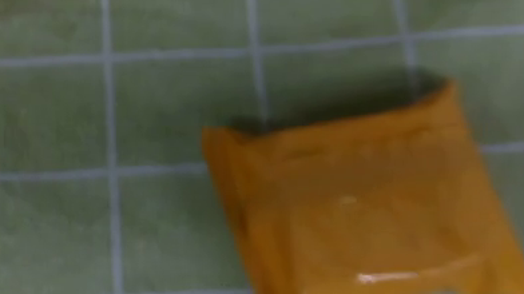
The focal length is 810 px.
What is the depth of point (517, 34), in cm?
26.5
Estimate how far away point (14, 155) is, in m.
0.249
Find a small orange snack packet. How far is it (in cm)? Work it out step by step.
Position in the image: (370, 214)
Edges: (240, 254), (491, 182)
Size in the image = √((491 - 240)² + (254 - 182)²) = 261 px
Real size ≈ 7.2 cm
Depth = focal length · real size / size in the image = 810 · 7.2 / 261 = 22.3 cm
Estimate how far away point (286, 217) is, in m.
0.218
